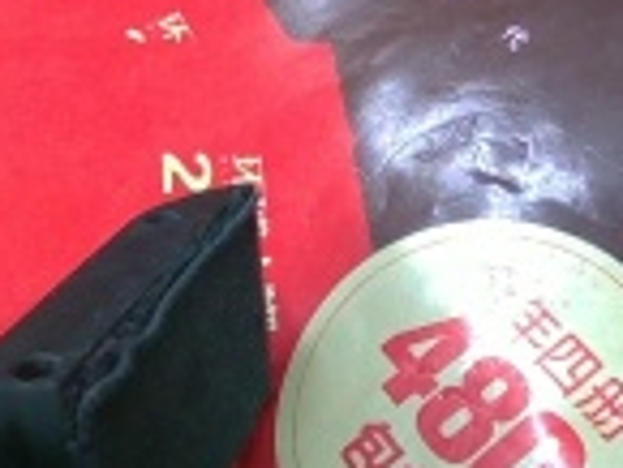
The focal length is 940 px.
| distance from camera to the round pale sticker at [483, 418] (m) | 0.094 |
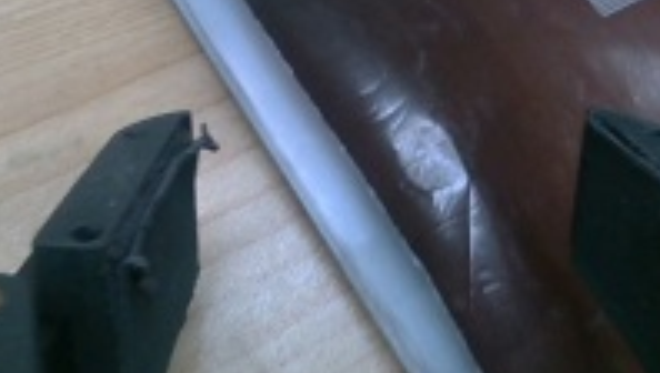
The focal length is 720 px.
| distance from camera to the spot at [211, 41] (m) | 0.131 |
